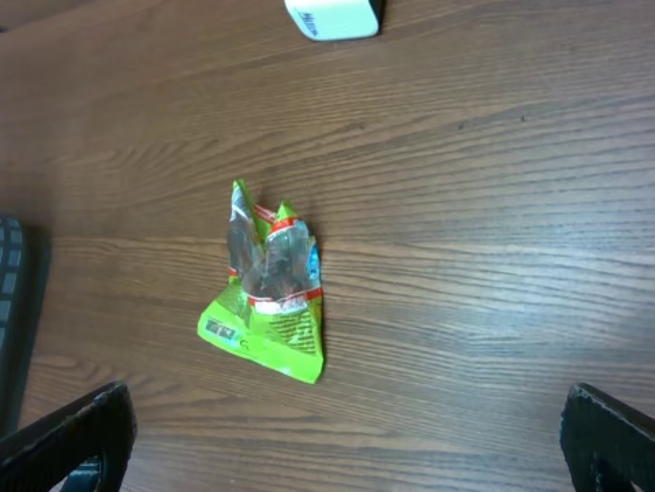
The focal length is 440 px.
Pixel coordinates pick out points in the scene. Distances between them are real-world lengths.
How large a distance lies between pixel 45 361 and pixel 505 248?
2.037ft

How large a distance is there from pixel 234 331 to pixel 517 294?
0.27 m

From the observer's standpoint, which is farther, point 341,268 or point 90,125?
point 90,125

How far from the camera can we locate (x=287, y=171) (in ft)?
1.56

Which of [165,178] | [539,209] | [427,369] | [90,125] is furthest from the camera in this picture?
[90,125]

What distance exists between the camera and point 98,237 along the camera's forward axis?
0.61 m

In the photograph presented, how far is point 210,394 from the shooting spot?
0.48 metres

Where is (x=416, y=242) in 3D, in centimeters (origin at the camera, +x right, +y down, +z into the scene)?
(8.0, -0.3, 39.5)

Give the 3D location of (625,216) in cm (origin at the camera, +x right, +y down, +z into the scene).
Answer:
(22.3, -2.2, 32.0)

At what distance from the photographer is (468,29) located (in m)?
0.40

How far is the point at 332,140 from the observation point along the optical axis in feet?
1.49

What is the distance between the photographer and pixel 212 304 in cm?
46.9

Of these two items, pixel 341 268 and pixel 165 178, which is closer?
pixel 341 268

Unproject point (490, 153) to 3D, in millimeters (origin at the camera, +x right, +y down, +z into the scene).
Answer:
(141, -79, 375)

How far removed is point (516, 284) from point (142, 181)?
47.2 centimetres

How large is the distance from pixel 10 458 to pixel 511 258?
0.35m

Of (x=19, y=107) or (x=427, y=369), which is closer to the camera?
(x=427, y=369)

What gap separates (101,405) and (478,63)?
1.329ft

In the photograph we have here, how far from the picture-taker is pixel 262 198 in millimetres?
486

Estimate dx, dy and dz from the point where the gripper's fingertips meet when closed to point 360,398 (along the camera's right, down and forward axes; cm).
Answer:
(2.7, 10.3, 30.4)

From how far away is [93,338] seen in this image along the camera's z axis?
1.922 feet

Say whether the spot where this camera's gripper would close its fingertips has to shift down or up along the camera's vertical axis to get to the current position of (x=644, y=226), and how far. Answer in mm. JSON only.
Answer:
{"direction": "up", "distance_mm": 49}

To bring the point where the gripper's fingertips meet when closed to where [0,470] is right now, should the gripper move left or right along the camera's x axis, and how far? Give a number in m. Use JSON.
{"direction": "left", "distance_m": 0.048}

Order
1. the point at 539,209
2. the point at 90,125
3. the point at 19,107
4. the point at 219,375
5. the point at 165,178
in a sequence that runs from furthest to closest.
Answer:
the point at 19,107
the point at 90,125
the point at 165,178
the point at 219,375
the point at 539,209

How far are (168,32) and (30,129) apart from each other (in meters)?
0.32

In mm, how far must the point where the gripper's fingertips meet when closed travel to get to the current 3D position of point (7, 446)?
58

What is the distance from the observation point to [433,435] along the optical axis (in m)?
0.36
